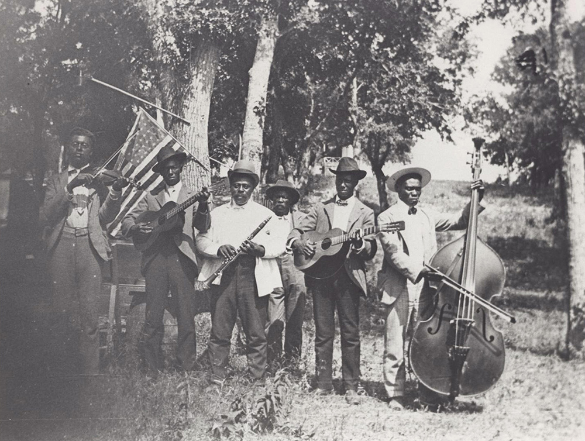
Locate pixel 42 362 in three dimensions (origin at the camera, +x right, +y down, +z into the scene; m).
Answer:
(-2.47, 1.41, 5.44)

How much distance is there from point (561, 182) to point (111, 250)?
4.72 meters

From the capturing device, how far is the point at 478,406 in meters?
5.01

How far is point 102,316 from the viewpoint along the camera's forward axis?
5520mm

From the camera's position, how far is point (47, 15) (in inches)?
226

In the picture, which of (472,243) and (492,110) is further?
(492,110)

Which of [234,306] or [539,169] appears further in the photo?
[539,169]

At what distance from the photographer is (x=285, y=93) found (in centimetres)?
597

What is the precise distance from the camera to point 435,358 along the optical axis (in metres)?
4.61

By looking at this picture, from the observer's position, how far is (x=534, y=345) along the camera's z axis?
5656 mm

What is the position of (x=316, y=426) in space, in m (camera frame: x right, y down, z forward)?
(0.22, 1.88, 5.01)

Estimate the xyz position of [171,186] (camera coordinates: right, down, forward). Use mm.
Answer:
(-1193, -330, 5395)

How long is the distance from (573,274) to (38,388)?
18.0 ft

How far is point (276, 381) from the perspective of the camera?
5043 millimetres

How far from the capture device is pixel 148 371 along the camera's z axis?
17.4 feet

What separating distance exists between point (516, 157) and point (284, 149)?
8.54ft

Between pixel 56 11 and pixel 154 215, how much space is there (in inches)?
97.4

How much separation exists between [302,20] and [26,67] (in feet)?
9.59

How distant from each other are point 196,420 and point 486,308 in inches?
107

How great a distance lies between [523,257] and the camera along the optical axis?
6027 millimetres
